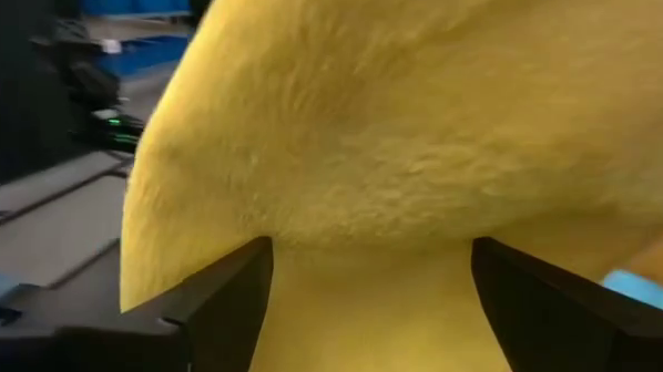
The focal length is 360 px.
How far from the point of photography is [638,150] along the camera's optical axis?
0.093 m

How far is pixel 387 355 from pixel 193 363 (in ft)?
0.253

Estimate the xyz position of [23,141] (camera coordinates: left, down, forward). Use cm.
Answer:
(167.5, -24.4, 198.3)

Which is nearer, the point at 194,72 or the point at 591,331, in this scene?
the point at 591,331

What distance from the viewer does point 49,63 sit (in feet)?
1.632

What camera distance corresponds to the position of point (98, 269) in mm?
330

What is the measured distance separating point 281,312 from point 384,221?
0.044 meters

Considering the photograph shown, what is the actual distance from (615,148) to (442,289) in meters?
0.062

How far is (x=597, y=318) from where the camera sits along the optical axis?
61mm

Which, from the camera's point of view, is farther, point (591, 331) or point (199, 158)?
point (199, 158)

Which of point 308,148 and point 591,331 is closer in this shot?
point 591,331

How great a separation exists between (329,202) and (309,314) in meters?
0.039

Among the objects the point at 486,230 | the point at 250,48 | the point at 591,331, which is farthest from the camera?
the point at 486,230

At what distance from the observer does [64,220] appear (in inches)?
69.20

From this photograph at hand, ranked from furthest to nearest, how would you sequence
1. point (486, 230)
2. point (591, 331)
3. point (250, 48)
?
point (486, 230), point (250, 48), point (591, 331)

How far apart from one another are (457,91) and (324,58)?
3.5 cm

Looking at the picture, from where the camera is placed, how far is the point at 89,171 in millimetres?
2191

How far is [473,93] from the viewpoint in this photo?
3.66 inches

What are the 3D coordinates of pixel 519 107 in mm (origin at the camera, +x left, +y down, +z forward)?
(-49, -21, 93)

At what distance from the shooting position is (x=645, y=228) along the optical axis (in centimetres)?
9.9

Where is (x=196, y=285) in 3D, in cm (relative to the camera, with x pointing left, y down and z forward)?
(2.7, 2.0, 7.3)

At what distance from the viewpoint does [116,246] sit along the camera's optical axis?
0.358 meters

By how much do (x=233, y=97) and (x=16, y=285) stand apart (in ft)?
1.141
